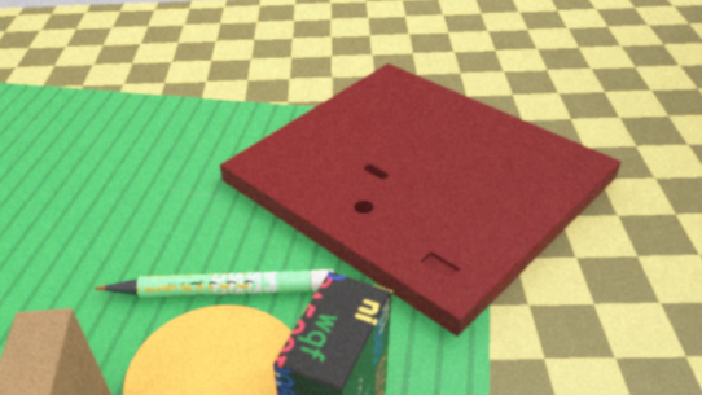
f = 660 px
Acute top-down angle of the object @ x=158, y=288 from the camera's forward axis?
87 deg
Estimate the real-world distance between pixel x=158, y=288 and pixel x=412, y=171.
6.8 inches
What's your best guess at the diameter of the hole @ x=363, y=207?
0.5 inches
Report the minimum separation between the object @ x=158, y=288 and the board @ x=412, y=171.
0.6 inches
